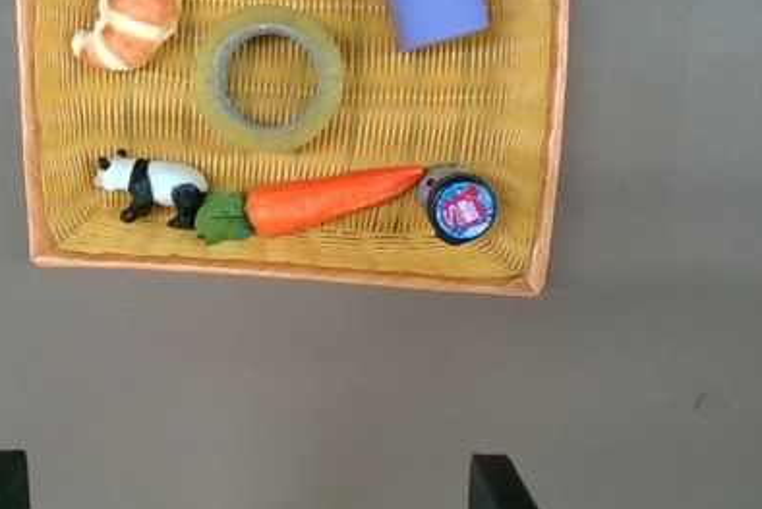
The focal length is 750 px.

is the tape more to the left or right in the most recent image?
left

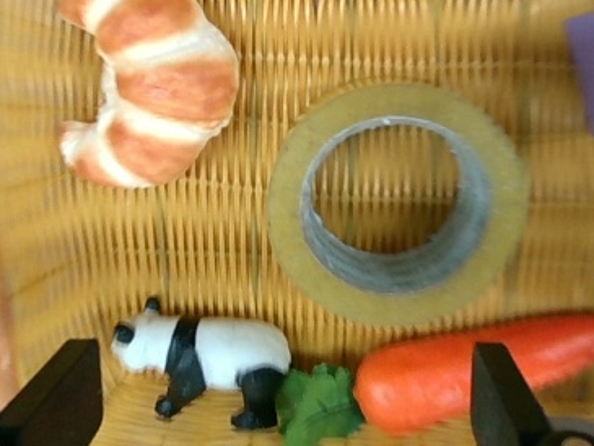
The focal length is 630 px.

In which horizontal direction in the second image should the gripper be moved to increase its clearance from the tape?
left

